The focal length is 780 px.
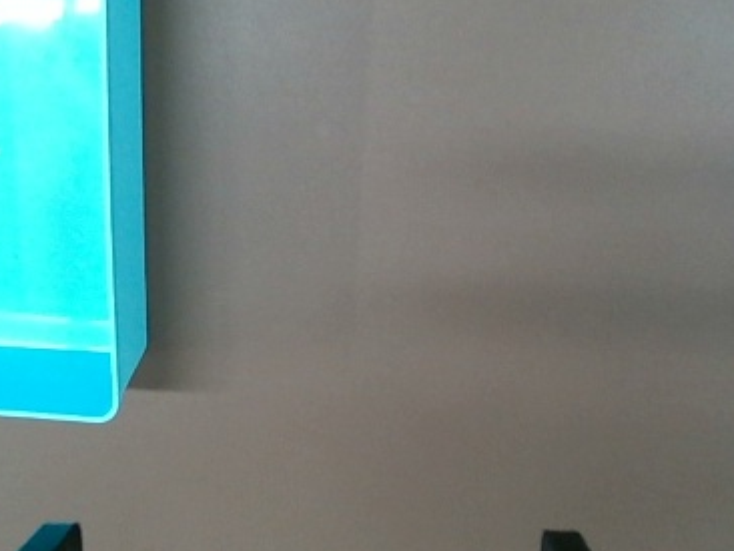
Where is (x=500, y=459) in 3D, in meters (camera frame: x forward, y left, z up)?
(0.617, -0.106, -0.147)

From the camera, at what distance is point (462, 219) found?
0.572m

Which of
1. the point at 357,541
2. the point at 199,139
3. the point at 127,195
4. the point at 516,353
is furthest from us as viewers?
the point at 357,541

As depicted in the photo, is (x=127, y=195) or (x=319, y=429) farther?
(x=319, y=429)

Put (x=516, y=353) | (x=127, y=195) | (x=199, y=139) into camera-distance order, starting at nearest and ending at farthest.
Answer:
(x=127, y=195), (x=199, y=139), (x=516, y=353)

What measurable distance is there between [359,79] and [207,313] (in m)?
0.208

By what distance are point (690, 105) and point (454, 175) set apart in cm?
17.4

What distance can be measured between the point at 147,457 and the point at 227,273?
16.8 centimetres

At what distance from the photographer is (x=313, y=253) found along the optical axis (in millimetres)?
580

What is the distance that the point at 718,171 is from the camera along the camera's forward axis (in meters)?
0.562

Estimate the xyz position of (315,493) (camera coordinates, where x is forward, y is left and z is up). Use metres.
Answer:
(0.626, 0.042, -0.177)

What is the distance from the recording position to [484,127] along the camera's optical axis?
556 millimetres

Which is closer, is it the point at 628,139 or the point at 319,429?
the point at 628,139

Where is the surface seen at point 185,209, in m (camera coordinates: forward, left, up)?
(0.573, 0.134, 0.049)

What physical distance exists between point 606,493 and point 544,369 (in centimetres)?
12.0

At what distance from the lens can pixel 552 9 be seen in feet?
1.761

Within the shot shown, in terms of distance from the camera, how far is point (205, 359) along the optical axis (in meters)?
0.600

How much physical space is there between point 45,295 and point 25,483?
16.3cm

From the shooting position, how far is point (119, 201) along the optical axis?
1.661 ft

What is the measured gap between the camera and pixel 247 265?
58.2 centimetres

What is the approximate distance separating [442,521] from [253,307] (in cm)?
23.3

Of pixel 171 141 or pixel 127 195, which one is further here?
pixel 171 141

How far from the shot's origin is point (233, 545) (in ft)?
2.094
